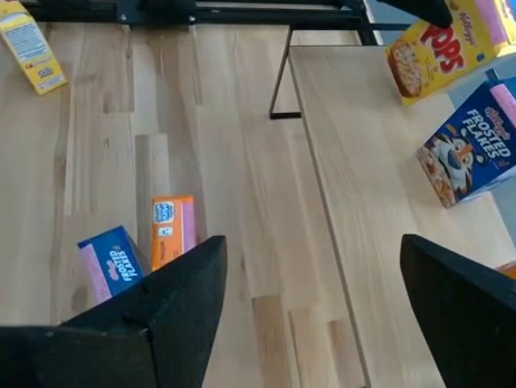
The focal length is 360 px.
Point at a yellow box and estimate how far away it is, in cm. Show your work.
Position in the image: (0, 8)
Edge pixels: (5, 44), (35, 22)
Size in the image = sqrt((35 - 5)**2 + (44 - 22)**2) = 37 px
Actual size ~ 4.4 cm
Depth = focal length * actual size / size in the image = 360 * 4.4 / 37 = 42.8 cm
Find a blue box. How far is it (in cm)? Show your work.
Position in the image: (498, 135)
Edge pixels: (464, 102), (508, 177)
Size in the image = sqrt((508 - 464)**2 + (177 - 102)**2) = 87 px
Actual size ~ 7.7 cm
Depth = focal length * actual size / size in the image = 360 * 7.7 / 87 = 31.9 cm
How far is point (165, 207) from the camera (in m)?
0.355
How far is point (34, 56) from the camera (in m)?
0.464
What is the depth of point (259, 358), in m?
0.430
